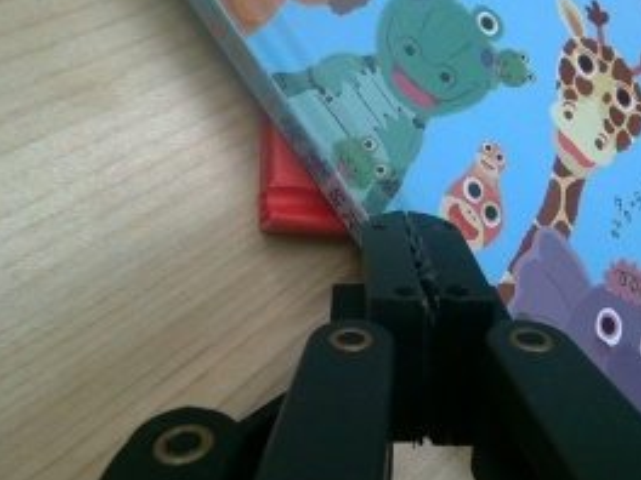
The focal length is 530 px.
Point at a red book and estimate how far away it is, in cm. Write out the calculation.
Pixel: (290, 197)
Opposite edges: (260, 211), (309, 176)
Span in the image = √((309 − 260)² + (211 − 176)²) = 60 px
Actual span ≈ 1.3 cm
Depth = focal length × actual span ÷ span in the image = 530 × 1.3 ÷ 60 = 11.5 cm
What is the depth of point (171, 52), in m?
0.116
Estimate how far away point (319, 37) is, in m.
0.106
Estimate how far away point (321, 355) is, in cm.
7.0
